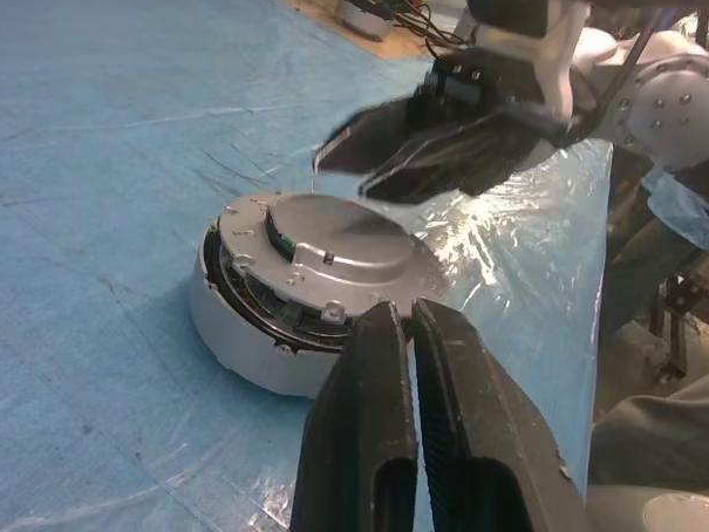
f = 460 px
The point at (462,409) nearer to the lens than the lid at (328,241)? Yes.
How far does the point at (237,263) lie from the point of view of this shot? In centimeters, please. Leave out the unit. 15.5
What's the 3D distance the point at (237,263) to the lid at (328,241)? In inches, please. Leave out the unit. 1.3
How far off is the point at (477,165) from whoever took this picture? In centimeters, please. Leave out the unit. 19.7
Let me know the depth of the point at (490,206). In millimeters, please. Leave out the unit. 393
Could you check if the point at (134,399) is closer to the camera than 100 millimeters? No.
